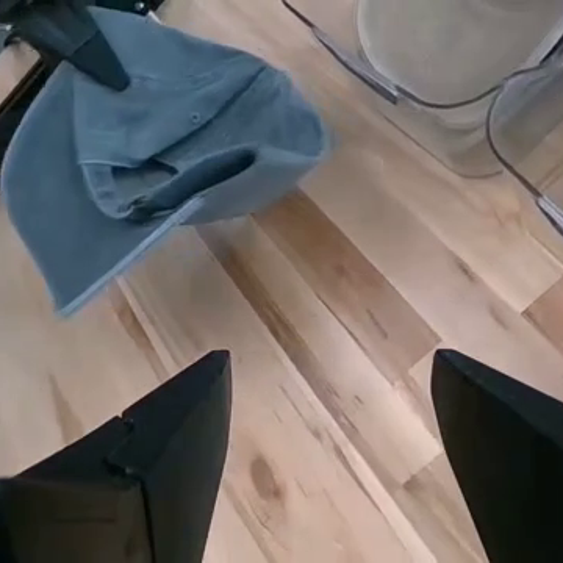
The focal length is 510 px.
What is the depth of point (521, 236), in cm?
31.4
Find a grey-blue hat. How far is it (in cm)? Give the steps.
Pixel: (163, 155)
Opposite edges: (7, 202), (263, 61)
Size in the image = √((263 − 7)² + (202 − 61)²) = 292 px
True size ≈ 20.0 cm
Distance = focal length × true size ÷ size in the image = 510 × 20.0 ÷ 292 = 34.9 cm
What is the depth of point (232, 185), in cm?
29.0
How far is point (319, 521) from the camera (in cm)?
32.5
